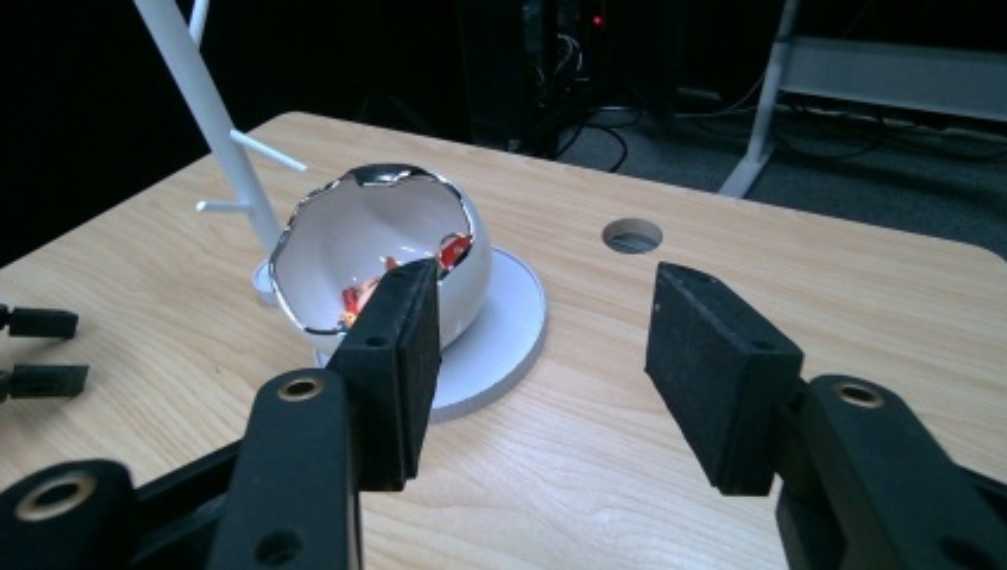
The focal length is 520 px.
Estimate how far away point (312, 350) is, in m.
0.38
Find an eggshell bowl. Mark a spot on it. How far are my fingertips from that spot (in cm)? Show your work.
Where the fingertips would meet: pixel (543, 314), depth ≈ 11.2 cm
Eggshell bowl: pixel (385, 212), depth ≈ 37.7 cm
Forward = object depth - fingertip depth = 37.7 - 11.2 = 26.5 cm
Right of the fingertips ≈ -9.4 cm
Down from the fingertips ≈ -5.9 cm
Straight-line distance = √(forward² + right² + down²) = √(26.5² + (-9.4)² + (-5.9)²) = 28.7 cm
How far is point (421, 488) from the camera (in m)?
0.29
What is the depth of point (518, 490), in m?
0.28
